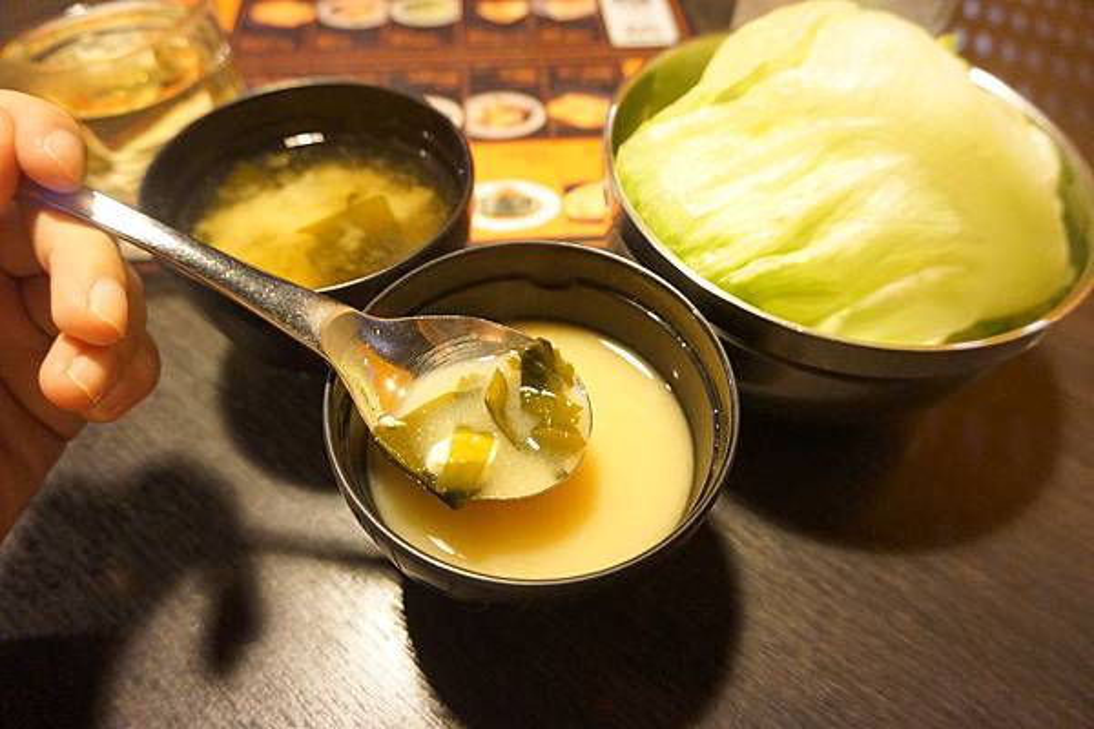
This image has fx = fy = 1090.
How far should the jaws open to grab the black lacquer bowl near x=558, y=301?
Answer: 10.5 centimeters
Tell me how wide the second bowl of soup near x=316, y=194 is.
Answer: 10.1 centimeters
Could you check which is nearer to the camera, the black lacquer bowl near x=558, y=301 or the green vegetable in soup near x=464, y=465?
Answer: the green vegetable in soup
